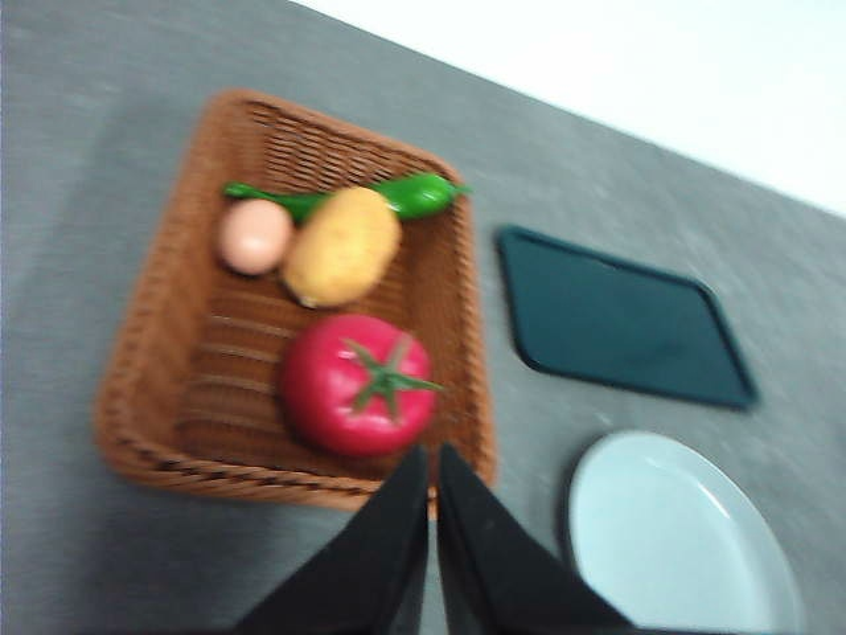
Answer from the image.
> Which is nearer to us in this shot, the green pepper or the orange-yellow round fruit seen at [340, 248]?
orange-yellow round fruit
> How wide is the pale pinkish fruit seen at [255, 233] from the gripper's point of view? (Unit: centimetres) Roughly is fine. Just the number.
4
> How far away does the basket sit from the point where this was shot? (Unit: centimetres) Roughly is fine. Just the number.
28
